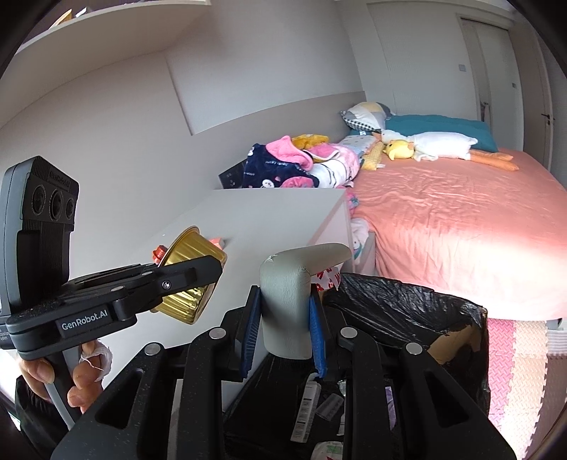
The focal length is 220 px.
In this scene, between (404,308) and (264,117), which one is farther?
(264,117)

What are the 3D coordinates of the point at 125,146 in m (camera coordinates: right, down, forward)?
(-0.455, -0.262, 0.457)

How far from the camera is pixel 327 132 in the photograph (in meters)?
1.433

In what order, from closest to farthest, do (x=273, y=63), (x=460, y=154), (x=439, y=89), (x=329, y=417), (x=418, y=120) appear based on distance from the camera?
(x=329, y=417) → (x=273, y=63) → (x=460, y=154) → (x=418, y=120) → (x=439, y=89)

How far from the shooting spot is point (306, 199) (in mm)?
487

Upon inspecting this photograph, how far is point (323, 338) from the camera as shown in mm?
76

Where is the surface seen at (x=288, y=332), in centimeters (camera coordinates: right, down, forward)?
(0.2, 4.9, 10.6)

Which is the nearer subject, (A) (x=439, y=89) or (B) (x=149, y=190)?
(B) (x=149, y=190)

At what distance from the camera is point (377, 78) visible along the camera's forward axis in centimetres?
199.6

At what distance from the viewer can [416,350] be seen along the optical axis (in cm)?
6.1

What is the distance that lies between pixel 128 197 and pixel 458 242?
1119 millimetres

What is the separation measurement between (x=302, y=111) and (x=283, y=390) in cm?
132.1

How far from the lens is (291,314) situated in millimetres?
104

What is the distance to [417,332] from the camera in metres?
0.334

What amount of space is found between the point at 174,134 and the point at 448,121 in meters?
1.942

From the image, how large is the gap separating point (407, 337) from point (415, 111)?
9.276 ft

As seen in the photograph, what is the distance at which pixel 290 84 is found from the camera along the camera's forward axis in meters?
1.030

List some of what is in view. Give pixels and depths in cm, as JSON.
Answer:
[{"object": "black bag", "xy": [407, 304], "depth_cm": 32.0}]
